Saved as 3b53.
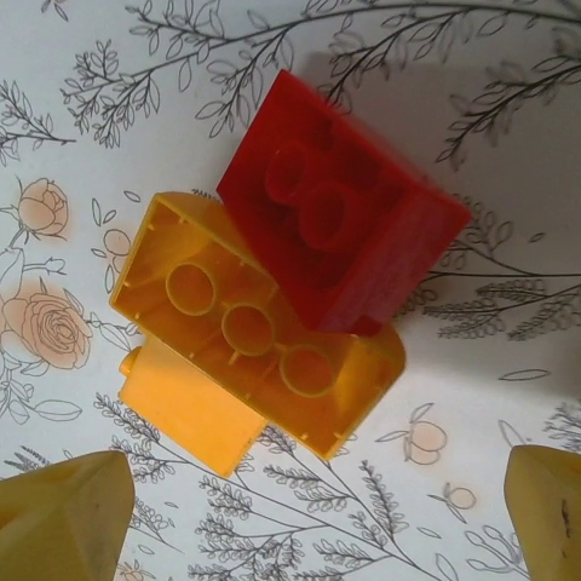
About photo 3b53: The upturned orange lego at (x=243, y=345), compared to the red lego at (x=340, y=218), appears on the left side in the image.
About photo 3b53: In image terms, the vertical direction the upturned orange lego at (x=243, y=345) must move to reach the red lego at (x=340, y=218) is up.
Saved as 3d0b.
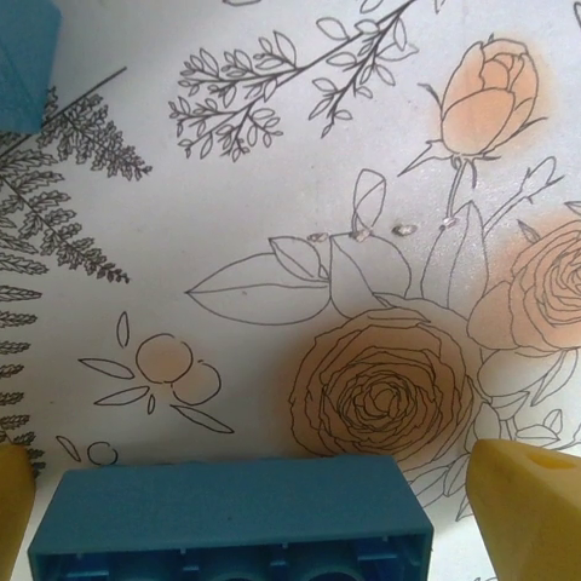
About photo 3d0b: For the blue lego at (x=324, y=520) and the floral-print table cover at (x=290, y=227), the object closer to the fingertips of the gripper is the blue lego.
